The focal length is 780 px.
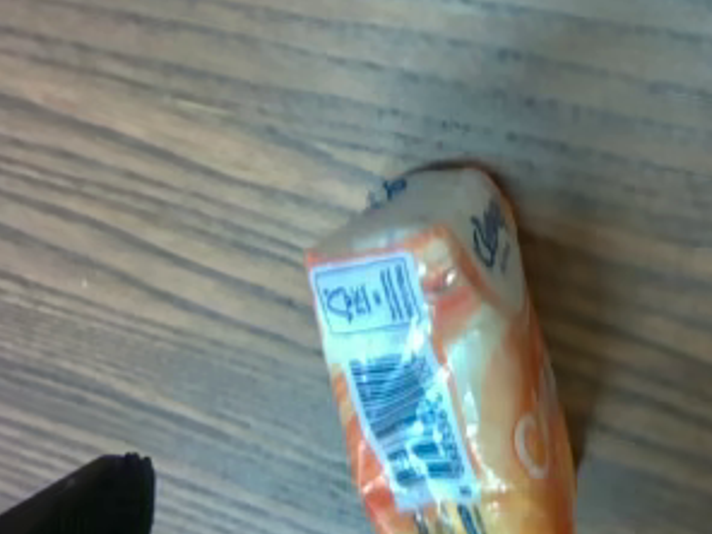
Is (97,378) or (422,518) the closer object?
(422,518)

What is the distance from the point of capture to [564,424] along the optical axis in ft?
0.536

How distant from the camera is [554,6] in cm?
14.9

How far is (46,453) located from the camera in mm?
210

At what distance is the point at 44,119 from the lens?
0.613 ft

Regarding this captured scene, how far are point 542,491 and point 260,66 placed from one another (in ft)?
0.340

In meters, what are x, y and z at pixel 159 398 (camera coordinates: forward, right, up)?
(0.197, -0.045, -0.031)

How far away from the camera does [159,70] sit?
17.6 centimetres

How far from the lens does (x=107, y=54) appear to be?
0.586ft

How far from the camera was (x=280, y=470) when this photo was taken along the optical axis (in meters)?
0.193

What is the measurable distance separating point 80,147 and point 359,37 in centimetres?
7.0

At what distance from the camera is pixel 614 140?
15.3cm

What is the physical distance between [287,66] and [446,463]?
0.090m

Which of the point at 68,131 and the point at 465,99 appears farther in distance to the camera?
the point at 68,131

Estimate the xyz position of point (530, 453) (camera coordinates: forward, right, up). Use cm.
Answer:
(12.5, 2.8, -3.0)

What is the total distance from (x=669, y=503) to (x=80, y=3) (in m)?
0.170

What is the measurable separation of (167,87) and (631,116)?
100 millimetres

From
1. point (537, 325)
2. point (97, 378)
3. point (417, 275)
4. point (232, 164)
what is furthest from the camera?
point (97, 378)

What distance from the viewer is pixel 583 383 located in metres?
0.167

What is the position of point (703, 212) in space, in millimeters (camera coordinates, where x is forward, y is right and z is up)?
(151, 71, 11)

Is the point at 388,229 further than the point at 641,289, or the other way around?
the point at 641,289

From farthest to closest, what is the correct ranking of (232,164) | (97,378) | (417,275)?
1. (97,378)
2. (232,164)
3. (417,275)
